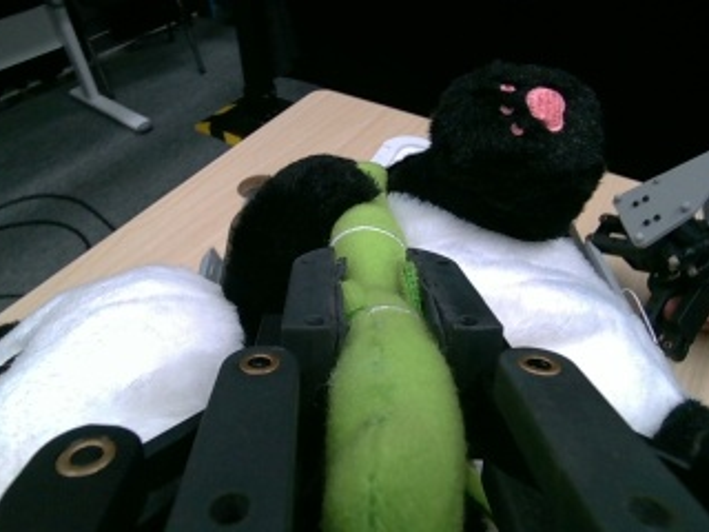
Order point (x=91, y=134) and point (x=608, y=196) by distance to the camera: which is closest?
point (x=608, y=196)
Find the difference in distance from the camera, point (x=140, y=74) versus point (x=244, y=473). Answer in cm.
about 216.5 centimeters
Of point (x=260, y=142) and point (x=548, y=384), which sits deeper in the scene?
point (x=260, y=142)
